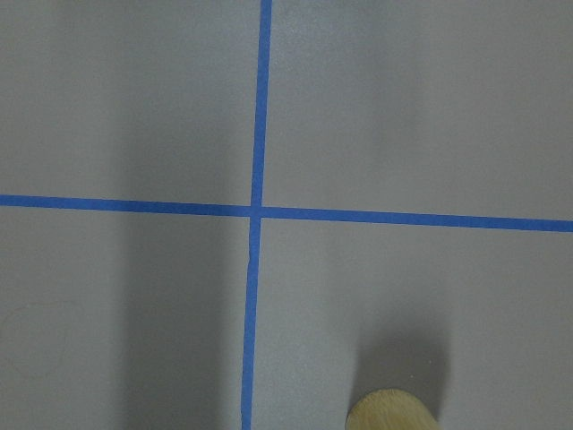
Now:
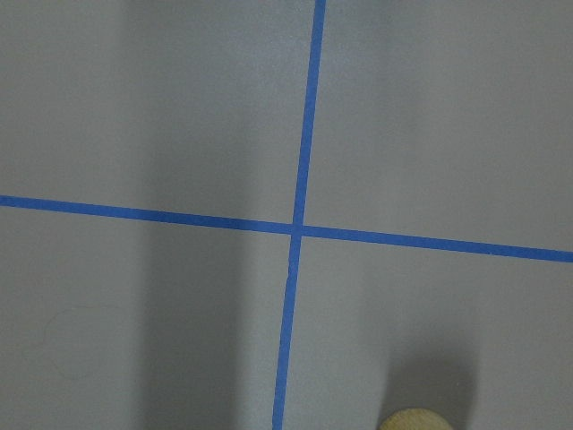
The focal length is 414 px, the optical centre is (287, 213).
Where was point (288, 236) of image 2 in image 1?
[247, 218]
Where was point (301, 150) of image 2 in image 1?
[255, 127]
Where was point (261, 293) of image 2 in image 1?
[223, 279]
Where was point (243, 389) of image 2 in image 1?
[209, 378]
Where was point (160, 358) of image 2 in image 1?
[122, 352]
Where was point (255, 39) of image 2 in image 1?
[201, 12]
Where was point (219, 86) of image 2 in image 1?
[166, 64]
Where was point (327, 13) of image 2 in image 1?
out of view
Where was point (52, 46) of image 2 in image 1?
out of view
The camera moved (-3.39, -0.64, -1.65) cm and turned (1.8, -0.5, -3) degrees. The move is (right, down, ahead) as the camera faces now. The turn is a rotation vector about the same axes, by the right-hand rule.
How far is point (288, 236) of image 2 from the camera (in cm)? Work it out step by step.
In image 1: (247, 218)
Lens distortion: small
Corrected for the turn = (247, 218) rotated by (-1.8, 0.5, 3) degrees = (250, 229)
Parallax in x = 250 - 288 = -38 px
Pixels from centre = 250 - 287 = -37 px
Depth = (focal length * move right - pixels from centre * move ahead) / parallax = (414 * (-3.39) - (-37) * (-1.65)) / (-38) = (-1403.46 - 61.05) / (-38) = -1464.51 / (-38) = 38.5 cm
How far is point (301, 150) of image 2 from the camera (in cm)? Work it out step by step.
In image 1: (255, 127)
Lens distortion: small
Corrected for the turn = (255, 127) rotated by (-1.8, 0.5, 3) degrees = (263, 139)
Parallax in x = 263 - 301 = -38 px
Pixels from centre = 263 - 287 = -24 px
Depth = (focal length * move right - pixels from centre * move ahead) / parallax = (414 * (-3.39) - (-24) * (-1.65)) / (-38) = (-1403.46 - 39.6) / (-38) = -1443.06 / (-38) = 38.0 cm
